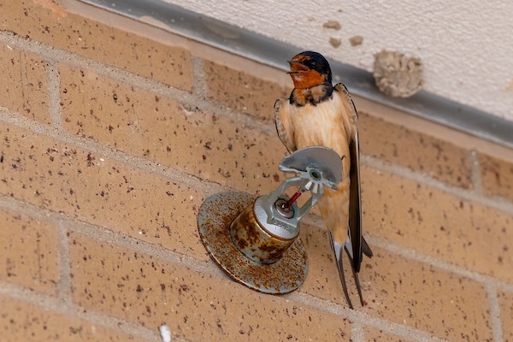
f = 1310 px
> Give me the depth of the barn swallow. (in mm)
roughly 887 mm
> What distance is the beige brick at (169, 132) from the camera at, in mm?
roughly 834 mm
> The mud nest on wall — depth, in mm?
roughly 898 mm
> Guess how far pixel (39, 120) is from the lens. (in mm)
roughly 785 mm
